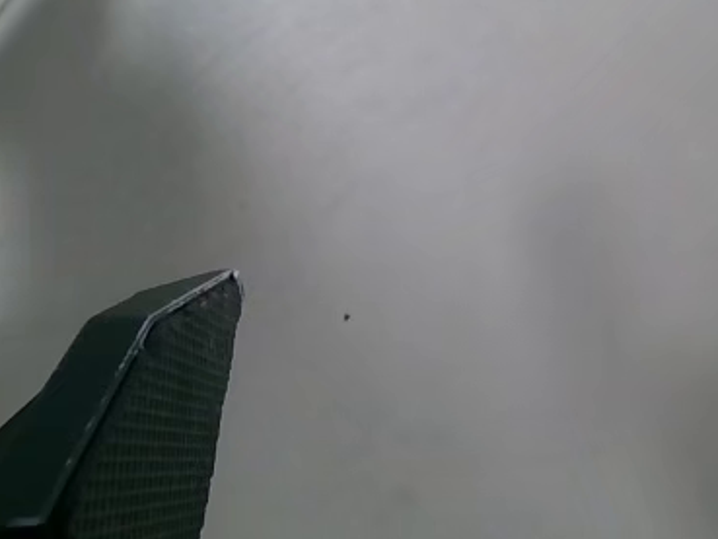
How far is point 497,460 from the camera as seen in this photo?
6.10 inches

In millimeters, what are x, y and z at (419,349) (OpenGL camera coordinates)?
(14, -18, -180)

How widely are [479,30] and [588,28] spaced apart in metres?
0.04

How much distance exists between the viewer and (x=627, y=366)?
148mm

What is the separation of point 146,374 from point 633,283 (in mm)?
113

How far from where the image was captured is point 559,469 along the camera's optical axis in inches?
5.75

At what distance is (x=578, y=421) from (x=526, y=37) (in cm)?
11.8

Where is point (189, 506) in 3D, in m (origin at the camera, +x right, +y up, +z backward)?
(-0.018, -0.025, -0.085)

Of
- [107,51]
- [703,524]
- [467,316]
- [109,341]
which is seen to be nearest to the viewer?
[109,341]

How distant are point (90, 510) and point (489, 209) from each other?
0.469 feet

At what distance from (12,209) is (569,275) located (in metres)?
0.24

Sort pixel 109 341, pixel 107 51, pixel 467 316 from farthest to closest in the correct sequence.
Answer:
pixel 107 51 > pixel 467 316 > pixel 109 341

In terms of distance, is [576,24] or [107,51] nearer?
[576,24]

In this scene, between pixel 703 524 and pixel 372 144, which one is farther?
pixel 372 144

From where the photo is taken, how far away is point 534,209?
0.18 meters

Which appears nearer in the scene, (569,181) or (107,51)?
(569,181)

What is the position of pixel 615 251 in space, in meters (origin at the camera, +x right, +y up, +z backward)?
(0.056, 0.004, -0.163)

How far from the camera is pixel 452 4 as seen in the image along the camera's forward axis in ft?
0.80

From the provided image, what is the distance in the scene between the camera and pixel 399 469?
165 mm

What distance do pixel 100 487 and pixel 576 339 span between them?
115mm

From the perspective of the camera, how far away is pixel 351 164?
228mm

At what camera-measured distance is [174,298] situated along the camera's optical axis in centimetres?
8.5

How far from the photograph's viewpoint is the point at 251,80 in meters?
0.28
